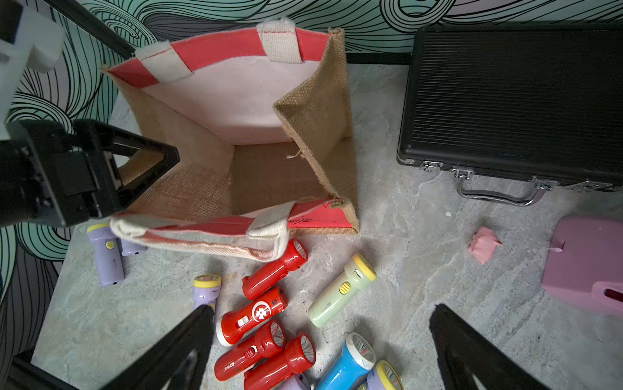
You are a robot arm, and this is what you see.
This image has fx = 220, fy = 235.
**Which side edge of the image, right or left, would the lilac flashlight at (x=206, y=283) reach first if pushed sideways along the shortest route out?**
Left.

**The lilac flashlight would fall on which page of a book spread, left or right, if the image is printed mirrored?**
Right.

